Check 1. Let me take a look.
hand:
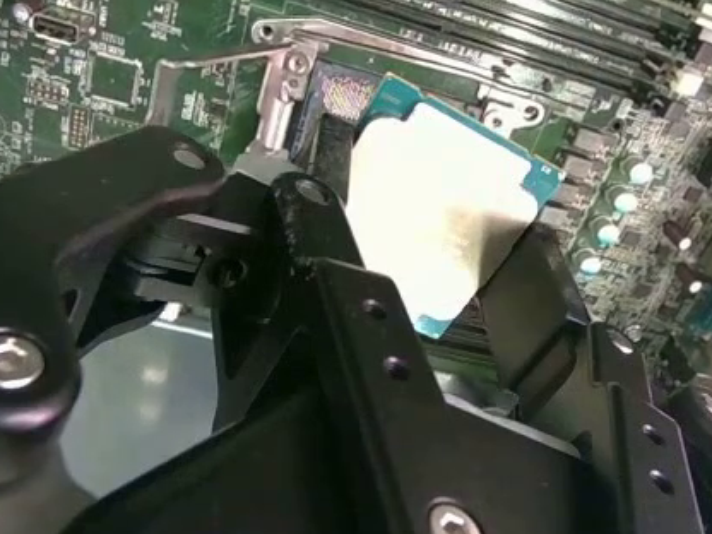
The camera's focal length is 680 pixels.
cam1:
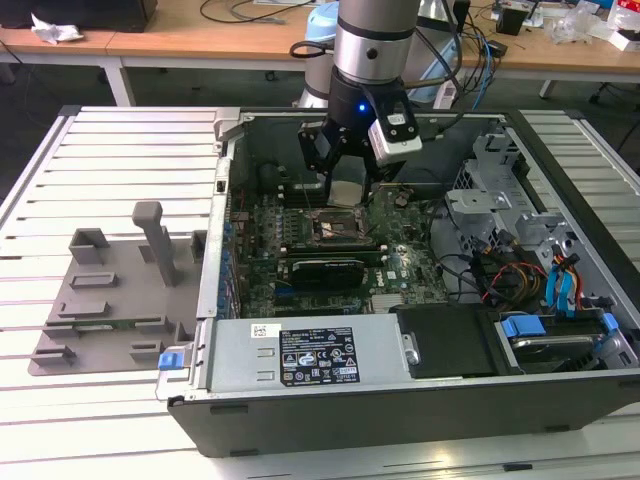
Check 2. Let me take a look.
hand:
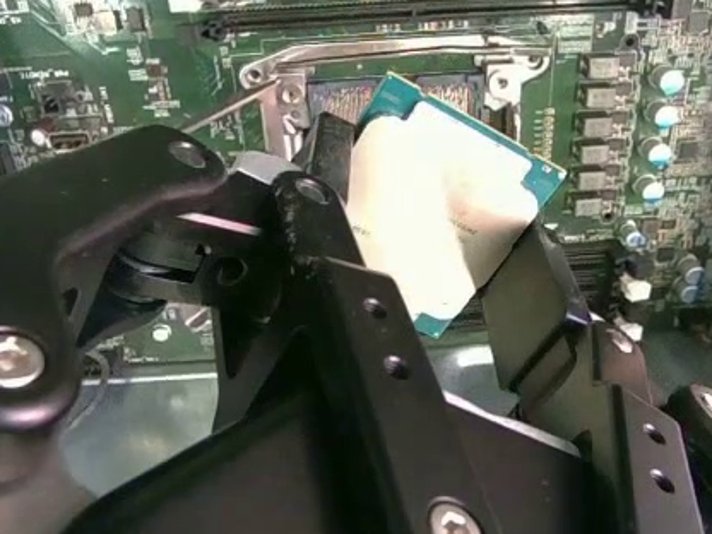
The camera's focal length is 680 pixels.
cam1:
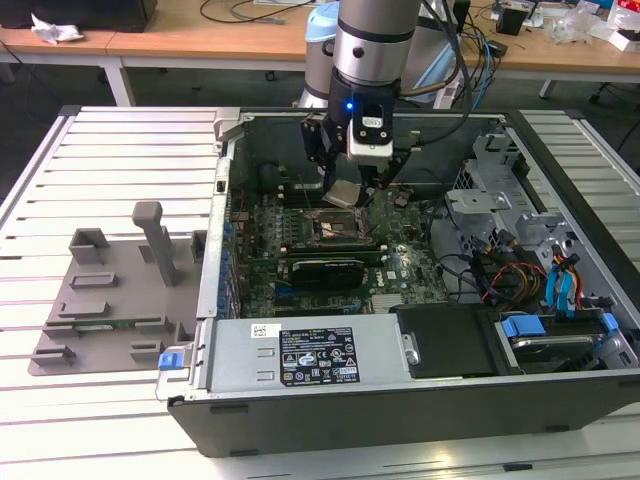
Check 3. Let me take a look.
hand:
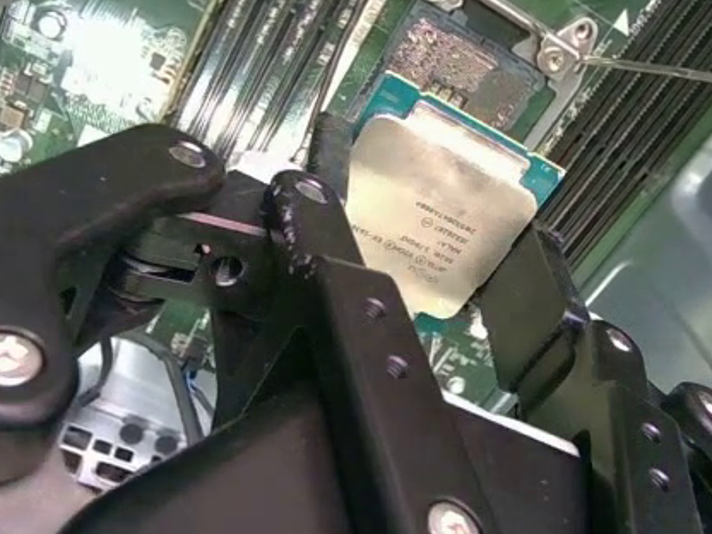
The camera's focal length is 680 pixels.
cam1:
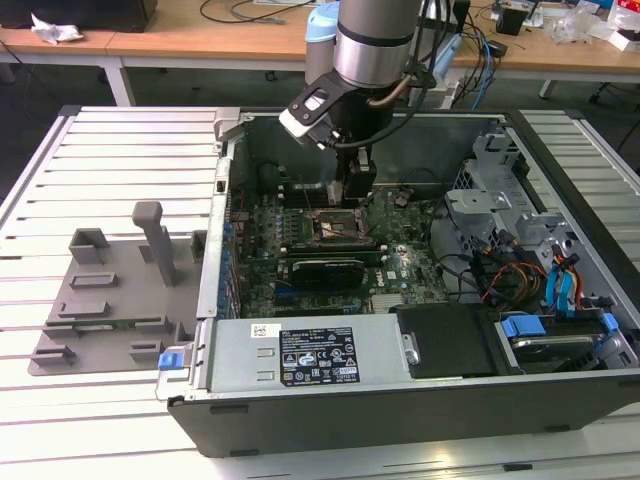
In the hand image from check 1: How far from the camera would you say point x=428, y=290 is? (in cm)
15.8 centimetres
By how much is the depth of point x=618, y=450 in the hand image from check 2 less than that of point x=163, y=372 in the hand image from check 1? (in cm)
17.0 centimetres
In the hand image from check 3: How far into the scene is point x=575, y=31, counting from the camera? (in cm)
21.9 centimetres
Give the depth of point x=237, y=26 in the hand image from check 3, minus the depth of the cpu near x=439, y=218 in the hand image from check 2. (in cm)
7.0 centimetres
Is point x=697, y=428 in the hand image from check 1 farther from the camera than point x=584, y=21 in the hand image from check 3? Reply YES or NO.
NO
